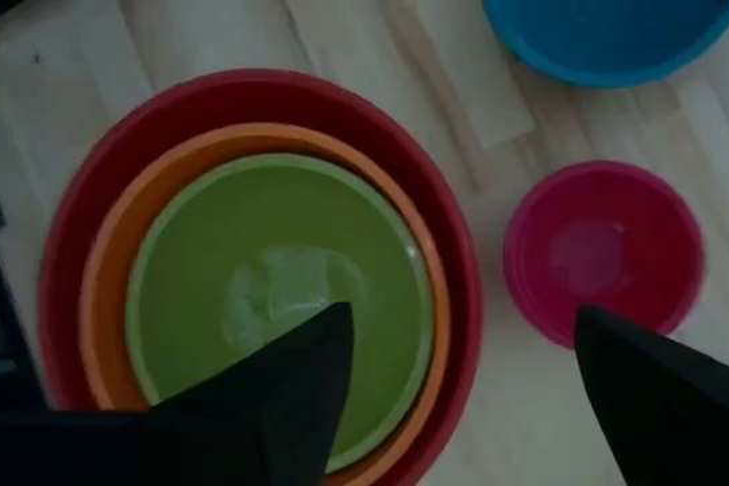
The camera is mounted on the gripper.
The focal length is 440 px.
Lining my fingers up with the lime green bowl at (277, 289) takes a sideways move of 11 cm to the left.
Measured left/right from the fingertips, the small magenta bowl at (606, 250) sits 12 cm to the right.
For the fingers to line up with the orange bowl at (112, 263), the hand should shift 20 cm to the left.
